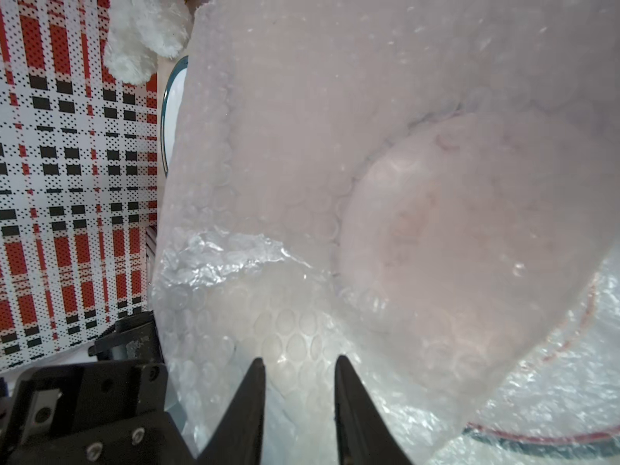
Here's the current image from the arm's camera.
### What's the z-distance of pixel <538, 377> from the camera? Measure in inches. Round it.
about 6 in

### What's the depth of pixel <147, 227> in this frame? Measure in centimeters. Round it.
about 64 cm

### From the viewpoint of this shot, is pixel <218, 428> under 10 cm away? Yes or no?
yes

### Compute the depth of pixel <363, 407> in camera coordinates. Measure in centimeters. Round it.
about 7 cm

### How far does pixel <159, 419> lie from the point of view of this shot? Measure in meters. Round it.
about 0.14 m

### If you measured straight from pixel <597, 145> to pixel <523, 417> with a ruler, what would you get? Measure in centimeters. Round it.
about 14 cm

